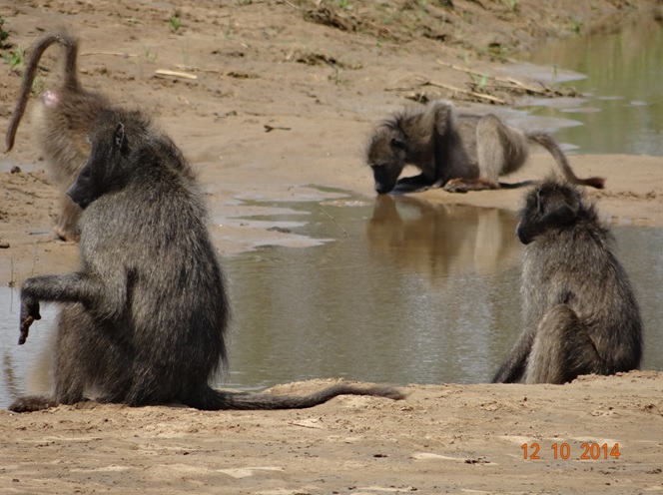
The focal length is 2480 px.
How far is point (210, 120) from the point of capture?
3112cm

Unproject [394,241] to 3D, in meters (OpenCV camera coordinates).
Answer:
(0.58, -0.06, 22.84)

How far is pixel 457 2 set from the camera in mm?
53094

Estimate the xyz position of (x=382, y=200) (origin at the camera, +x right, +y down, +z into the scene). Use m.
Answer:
(0.56, -0.52, 27.05)

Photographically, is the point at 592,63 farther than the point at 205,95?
Yes

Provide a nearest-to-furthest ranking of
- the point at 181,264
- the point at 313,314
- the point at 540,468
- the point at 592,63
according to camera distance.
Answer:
1. the point at 540,468
2. the point at 181,264
3. the point at 313,314
4. the point at 592,63

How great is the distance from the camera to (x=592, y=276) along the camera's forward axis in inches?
523

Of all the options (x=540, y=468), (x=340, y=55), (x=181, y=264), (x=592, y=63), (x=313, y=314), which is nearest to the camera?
(x=540, y=468)

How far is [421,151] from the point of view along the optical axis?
28453 millimetres

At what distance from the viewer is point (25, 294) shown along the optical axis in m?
11.4

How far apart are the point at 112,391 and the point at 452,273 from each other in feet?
29.0

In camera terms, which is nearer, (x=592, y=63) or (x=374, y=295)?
(x=374, y=295)

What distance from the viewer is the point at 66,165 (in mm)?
19844

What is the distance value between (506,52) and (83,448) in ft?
126

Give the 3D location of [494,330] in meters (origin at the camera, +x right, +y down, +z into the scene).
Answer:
(1.12, 0.57, 16.92)

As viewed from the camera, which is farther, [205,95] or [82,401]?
[205,95]

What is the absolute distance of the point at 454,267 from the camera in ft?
68.1

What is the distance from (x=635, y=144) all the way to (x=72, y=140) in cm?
1392

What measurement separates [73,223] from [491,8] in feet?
114

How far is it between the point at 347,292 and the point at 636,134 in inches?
625

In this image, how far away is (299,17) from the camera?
4150 centimetres

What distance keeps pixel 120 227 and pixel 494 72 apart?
31129 millimetres

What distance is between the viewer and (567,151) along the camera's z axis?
102 feet
